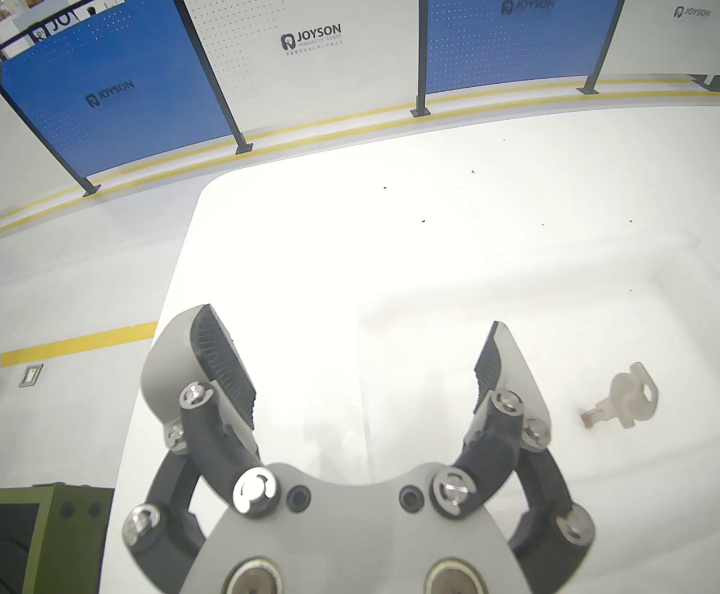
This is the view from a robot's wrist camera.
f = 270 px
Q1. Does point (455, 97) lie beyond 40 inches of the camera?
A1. Yes

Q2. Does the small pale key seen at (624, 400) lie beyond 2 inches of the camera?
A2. Yes

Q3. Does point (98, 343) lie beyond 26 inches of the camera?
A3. Yes

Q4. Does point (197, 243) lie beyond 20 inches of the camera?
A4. No

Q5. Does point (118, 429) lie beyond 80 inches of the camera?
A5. No

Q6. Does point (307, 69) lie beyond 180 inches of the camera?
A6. No

